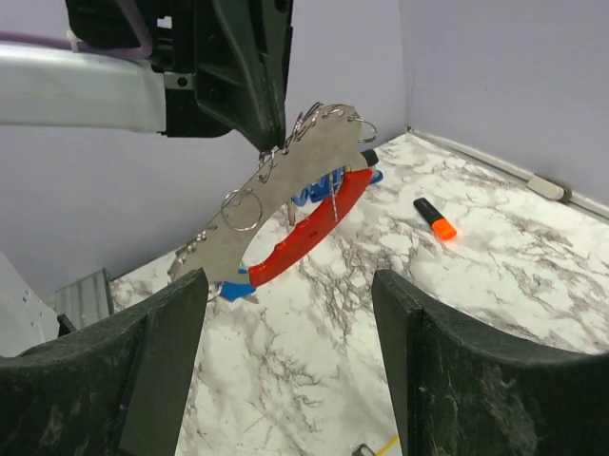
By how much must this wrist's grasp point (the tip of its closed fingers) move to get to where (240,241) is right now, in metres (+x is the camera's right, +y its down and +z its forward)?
(-0.031, -0.011, 0.067)

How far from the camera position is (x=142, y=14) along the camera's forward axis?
247mm

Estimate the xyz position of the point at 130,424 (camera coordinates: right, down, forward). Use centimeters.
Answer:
(-3.8, 4.2, 8.1)

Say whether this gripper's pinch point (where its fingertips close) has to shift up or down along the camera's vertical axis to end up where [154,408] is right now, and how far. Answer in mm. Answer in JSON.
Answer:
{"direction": "down", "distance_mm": 27}

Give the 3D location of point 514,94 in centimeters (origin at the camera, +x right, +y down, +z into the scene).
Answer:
(35.0, -22.8, 62.4)

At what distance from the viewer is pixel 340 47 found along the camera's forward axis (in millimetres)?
729

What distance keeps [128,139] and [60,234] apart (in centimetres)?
21.1

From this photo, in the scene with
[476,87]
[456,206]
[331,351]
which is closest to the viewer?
[331,351]

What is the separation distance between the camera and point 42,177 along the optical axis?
59.3cm

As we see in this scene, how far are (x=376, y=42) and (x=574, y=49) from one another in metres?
0.365

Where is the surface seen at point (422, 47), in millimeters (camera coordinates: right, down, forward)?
(235, -370, 756)

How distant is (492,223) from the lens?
59.4 centimetres

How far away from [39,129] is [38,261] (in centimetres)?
24.2

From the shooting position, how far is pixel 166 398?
102 mm

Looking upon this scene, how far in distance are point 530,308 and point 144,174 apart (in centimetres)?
63.9

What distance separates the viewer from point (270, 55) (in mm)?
193

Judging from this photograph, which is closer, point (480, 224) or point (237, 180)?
point (480, 224)

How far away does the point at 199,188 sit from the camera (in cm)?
73.2

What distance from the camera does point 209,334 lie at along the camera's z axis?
0.552 meters

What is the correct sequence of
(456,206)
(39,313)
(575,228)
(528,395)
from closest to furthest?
(528,395), (39,313), (575,228), (456,206)

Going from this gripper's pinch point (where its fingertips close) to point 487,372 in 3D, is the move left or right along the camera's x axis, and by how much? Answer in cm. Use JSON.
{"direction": "right", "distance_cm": 3.5}

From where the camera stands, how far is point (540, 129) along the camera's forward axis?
61.4 cm

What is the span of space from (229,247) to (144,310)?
0.394ft

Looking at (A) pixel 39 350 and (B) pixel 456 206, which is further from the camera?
(B) pixel 456 206

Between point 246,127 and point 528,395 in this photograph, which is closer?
point 528,395

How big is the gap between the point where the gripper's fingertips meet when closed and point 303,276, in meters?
0.452

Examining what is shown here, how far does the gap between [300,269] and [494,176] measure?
1.295ft
